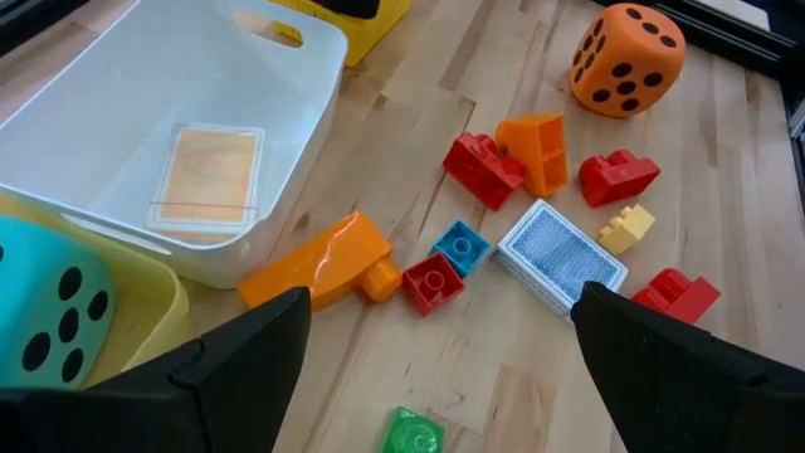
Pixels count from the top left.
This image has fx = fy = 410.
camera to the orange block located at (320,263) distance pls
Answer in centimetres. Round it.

26 centimetres

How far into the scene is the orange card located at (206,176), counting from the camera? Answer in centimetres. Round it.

28 centimetres

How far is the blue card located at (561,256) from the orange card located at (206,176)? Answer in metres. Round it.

0.27 metres

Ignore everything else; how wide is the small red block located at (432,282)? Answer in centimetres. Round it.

4 centimetres

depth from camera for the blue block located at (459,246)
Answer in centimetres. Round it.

30 centimetres

